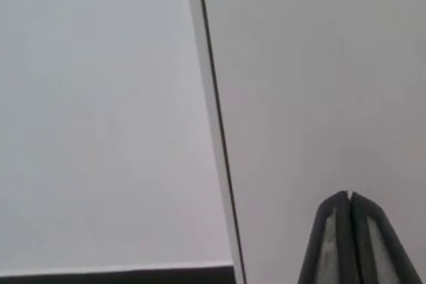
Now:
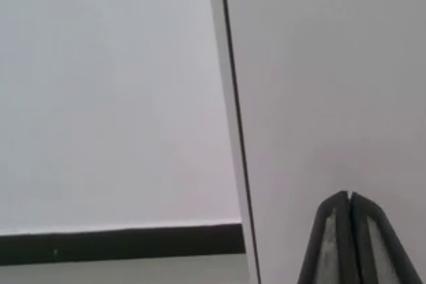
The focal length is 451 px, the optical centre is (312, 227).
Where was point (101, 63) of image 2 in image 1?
[116, 136]
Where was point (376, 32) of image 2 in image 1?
[345, 158]
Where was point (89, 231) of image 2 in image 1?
[102, 272]
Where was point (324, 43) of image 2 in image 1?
[302, 166]
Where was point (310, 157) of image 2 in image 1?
[293, 245]
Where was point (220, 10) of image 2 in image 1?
[219, 147]
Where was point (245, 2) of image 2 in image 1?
[238, 140]
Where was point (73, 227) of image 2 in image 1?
[87, 268]
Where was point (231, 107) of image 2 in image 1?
[227, 212]
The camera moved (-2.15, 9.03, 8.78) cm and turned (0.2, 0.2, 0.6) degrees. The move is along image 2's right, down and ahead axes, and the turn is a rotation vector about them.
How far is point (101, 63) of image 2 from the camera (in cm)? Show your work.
Match in image 1: (116, 136)
Lens distortion: small
With the camera's turn undone = (116, 136) rotated by (-0.2, -0.2, -0.6) degrees = (113, 140)
Shift in y = 140 − 63 = 77 px
Pixels from centre = 140 − 227 = -87 px
Depth = (focal length × move down − pixels from centre × move ahead) / shift = (451 × 9.03 − (-87) × 8.78) / 77 = (4072.53 − (-763.86)) / 77 = 4836.39 / 77 = 62.8 cm
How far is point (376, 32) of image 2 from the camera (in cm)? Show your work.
Match in image 1: (345, 158)
Lens distortion: small
With the camera's turn undone = (345, 158) rotated by (-0.2, -0.2, -0.6) degrees = (343, 159)
Shift in y = 159 − 32 = 127 px
Pixels from centre = 159 − 227 = -68 px
Depth = (focal length × move down − pixels from centre × move ahead) / shift = (451 × 9.03 − (-68) × 8.78) / 127 = (4072.53 − (-597.04)) / 127 = 4669.57 / 127 = 36.8 cm
